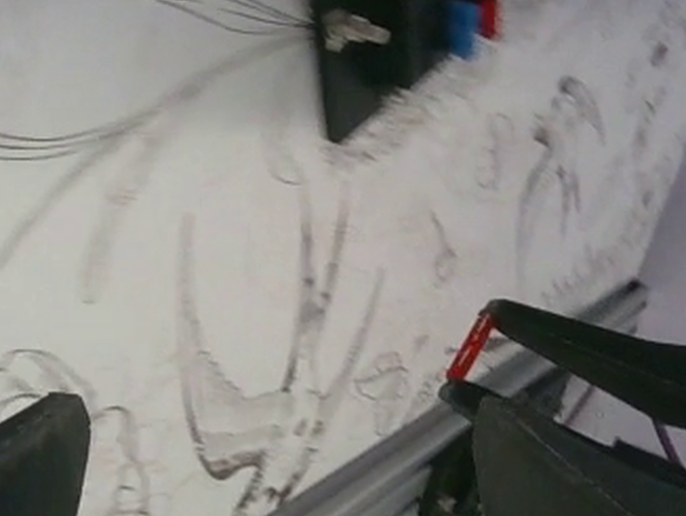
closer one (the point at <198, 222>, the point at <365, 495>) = the point at <198, 222>
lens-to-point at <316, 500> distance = 396 millimetres
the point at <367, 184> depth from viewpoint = 319 millimetres
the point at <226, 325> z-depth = 280 millimetres
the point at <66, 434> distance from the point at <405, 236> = 241 millimetres
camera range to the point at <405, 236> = 361 millimetres
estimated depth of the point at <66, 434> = 135 millimetres
